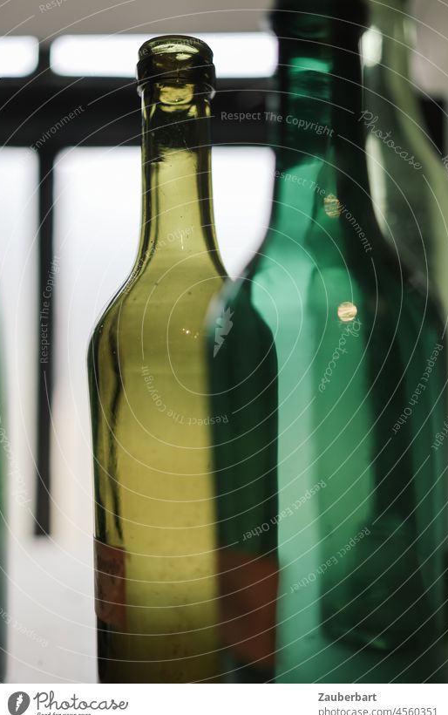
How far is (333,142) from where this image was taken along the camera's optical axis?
0.91 feet

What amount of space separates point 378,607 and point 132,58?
0.24 meters

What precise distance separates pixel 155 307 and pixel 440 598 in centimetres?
16

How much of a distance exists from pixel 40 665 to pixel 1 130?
0.72ft

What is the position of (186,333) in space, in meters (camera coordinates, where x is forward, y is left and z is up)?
(0.26, 0.01, 0.01)

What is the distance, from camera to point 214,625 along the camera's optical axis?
0.84ft

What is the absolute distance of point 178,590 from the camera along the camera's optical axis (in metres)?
0.26

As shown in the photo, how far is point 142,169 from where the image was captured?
0.27m

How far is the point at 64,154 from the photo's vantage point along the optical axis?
29cm

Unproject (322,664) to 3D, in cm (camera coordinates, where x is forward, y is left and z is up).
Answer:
(26, -4, -12)

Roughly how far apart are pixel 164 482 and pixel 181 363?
0.05m

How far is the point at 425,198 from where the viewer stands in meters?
0.29

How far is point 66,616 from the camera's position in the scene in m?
0.27

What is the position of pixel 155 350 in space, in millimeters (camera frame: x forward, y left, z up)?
(260, 26, 3)

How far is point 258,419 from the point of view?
0.26 metres

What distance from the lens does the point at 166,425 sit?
0.85 ft

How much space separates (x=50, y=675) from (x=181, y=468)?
99 mm

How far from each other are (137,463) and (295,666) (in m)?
0.10
